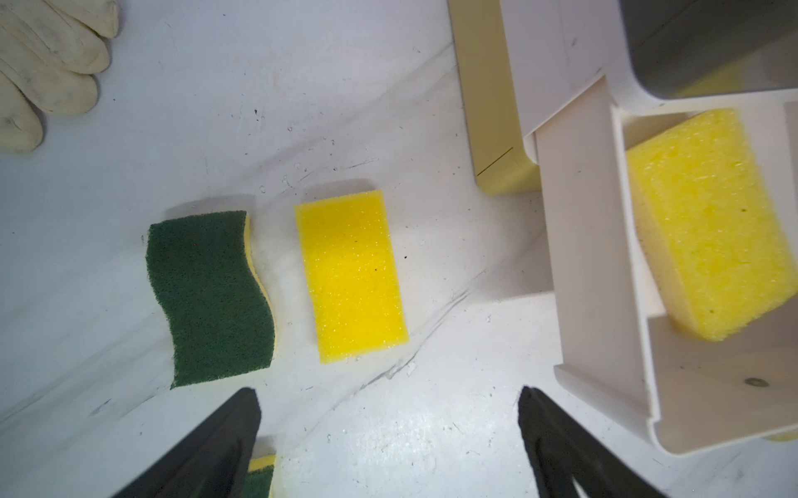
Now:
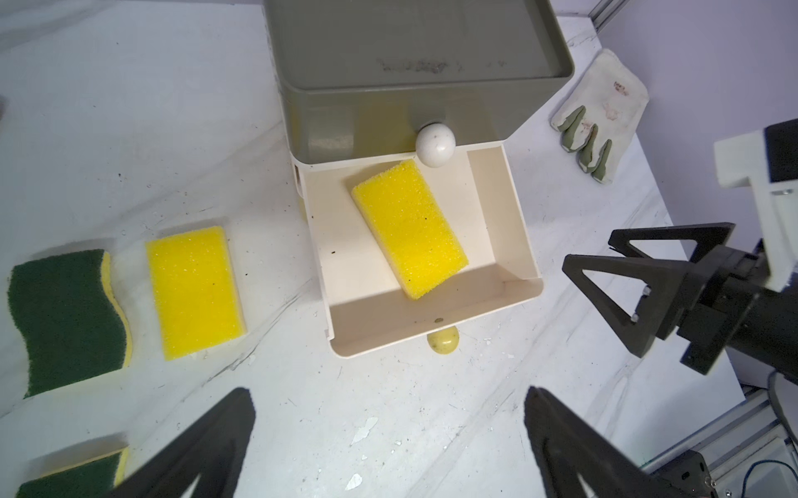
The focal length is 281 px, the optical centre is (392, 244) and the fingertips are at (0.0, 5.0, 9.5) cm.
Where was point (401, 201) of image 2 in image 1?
[708, 178]
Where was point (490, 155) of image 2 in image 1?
out of view
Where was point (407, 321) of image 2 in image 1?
[671, 367]
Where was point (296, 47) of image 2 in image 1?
out of view
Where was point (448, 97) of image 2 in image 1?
out of view
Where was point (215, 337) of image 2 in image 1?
[378, 340]
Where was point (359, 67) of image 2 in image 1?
out of view
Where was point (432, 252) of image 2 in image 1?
[748, 267]
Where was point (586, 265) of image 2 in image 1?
out of view
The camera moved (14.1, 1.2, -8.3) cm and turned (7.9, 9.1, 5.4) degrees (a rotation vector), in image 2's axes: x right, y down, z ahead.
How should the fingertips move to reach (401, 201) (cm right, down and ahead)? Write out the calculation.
In image 1: (708, 178)
Lens distortion: small
Without the rotation = (708, 178) rotated by (-7.9, -9.1, -5.4) degrees = (611, 202)
Disparity in x = 611 - 401 = 210 px
Pixels from centre = 611 - 392 = 219 px
Depth = (focal length * move right - pixels from centre * move ahead) / disparity = (281 * 14.1 - 219 * (-8.3)) / 210 = (3962.1 - (-1817.7)) / 210 = 5779.8 / 210 = 27.5 cm
Right of the camera: about 0.9 cm
Down from the camera: about -3.9 cm
From the fingertips = (right, down, depth) - fingertips = (0.9, -3.9, 27.5) - (0.0, 5.0, 9.5) = (0.9, -8.9, 18.0) cm
Between the fingers? no
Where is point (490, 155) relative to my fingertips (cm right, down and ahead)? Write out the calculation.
In image 1: out of view, so can't triangulate
Depth by eye: about 29.3 cm
Right of the camera: about 10.3 cm
Down from the camera: about -8.7 cm
From the fingertips = (right, down, depth) - fingertips = (10.3, -8.7, 29.3) - (0.0, 5.0, 9.5) = (10.3, -13.7, 19.8) cm
Between the fingers? no
